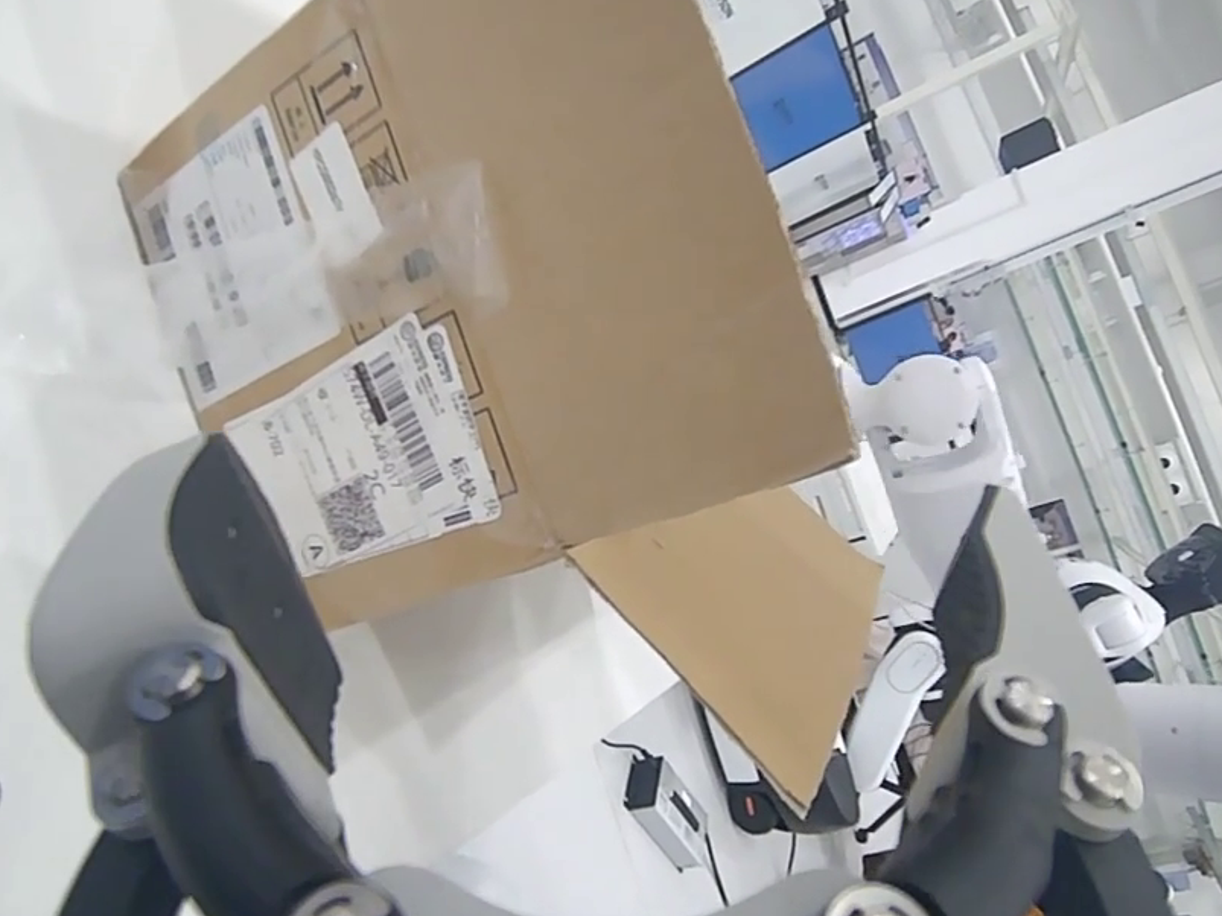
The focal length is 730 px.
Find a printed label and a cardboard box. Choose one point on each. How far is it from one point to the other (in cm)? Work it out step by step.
Printed label: pixel (367, 463), depth ≈ 28.8 cm
Cardboard box: pixel (489, 184), depth ≈ 25.0 cm
Gap across the image ≈ 11.1 cm
Depth gap = 28.8 − 25.0 = 3.8 cm
Distance = √(gap across the image² + depth gap²) = √(11.1² + 3.8²) = 11.7 cm
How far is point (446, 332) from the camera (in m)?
0.27
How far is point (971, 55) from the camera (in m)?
5.58
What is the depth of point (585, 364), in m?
0.24
